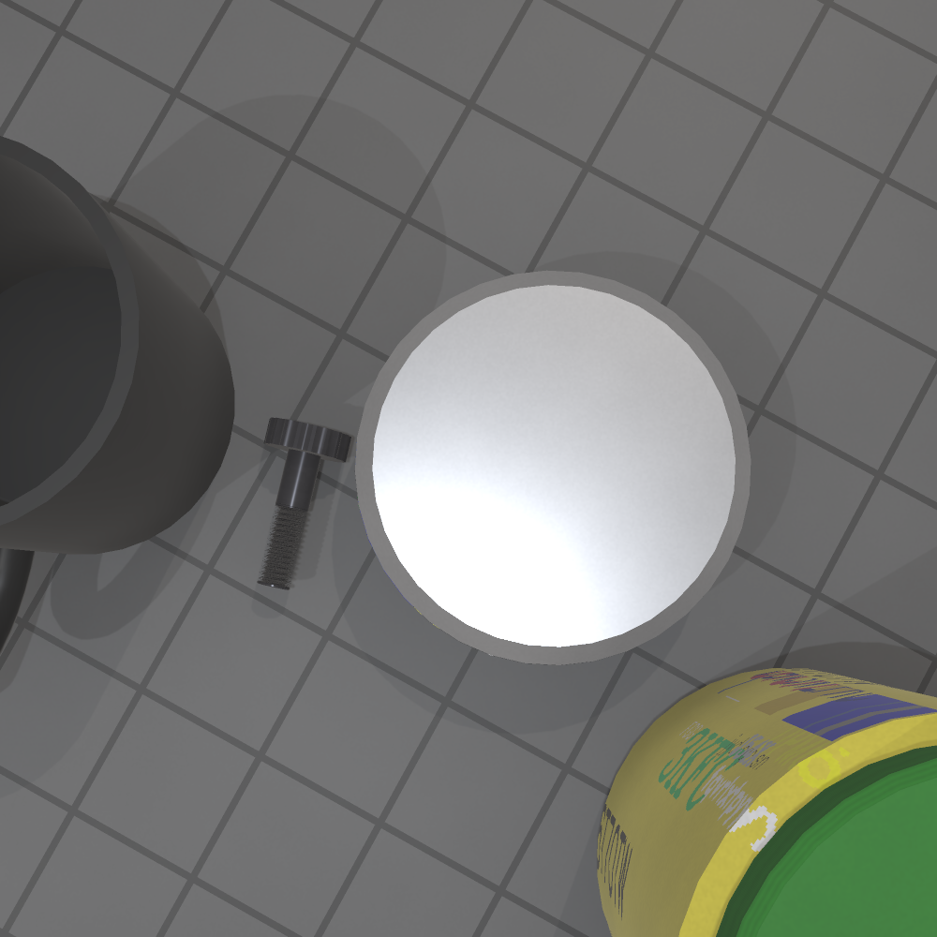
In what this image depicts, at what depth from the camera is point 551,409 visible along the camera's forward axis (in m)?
0.32

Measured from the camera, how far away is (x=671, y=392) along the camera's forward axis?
12.60 inches

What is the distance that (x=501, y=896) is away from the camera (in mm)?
346

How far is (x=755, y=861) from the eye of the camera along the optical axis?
8.25 inches

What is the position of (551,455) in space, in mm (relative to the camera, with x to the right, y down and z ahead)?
(18, -3, 319)

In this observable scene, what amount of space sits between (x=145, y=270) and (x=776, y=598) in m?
0.17

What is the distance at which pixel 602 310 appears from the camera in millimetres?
322

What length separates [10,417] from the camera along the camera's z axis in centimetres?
35.1

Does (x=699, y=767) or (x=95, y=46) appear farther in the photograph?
(x=95, y=46)

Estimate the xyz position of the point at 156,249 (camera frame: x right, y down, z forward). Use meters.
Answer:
(-0.074, -0.052, 0.358)

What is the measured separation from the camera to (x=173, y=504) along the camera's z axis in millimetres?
333

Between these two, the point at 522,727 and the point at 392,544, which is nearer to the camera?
the point at 392,544

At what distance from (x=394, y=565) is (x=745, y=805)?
11.6cm

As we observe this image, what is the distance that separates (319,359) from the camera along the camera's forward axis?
14.03 inches

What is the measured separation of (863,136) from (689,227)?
47 mm

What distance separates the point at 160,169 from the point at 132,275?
11.4 cm
